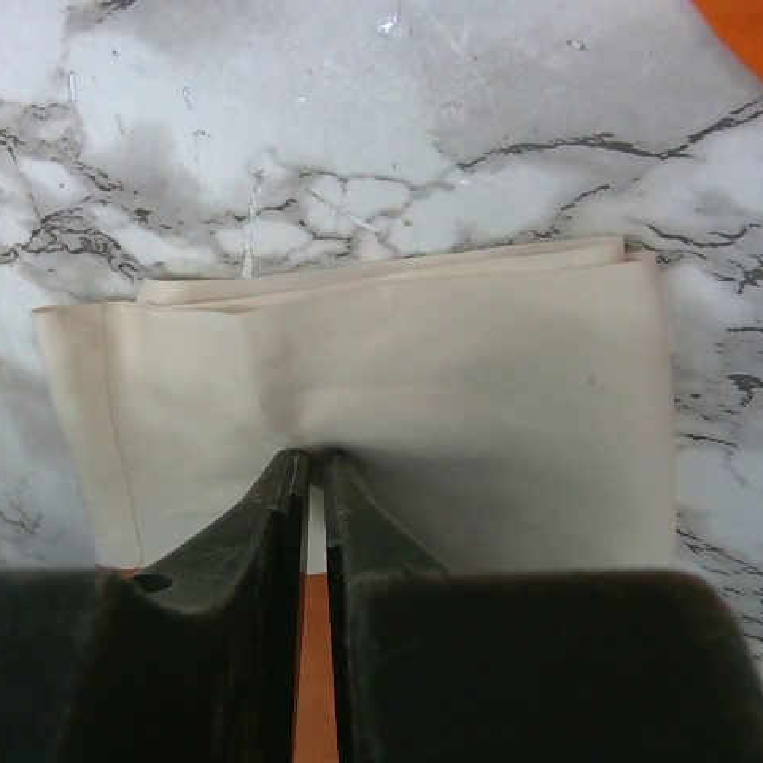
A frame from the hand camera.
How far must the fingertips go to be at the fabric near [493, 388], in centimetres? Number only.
5
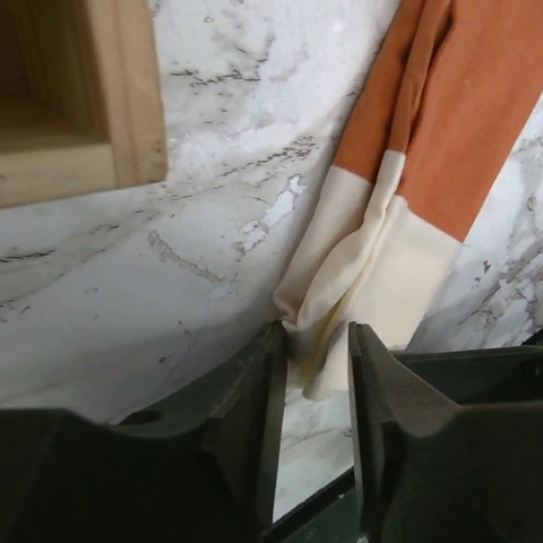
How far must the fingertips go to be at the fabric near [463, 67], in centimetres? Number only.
10
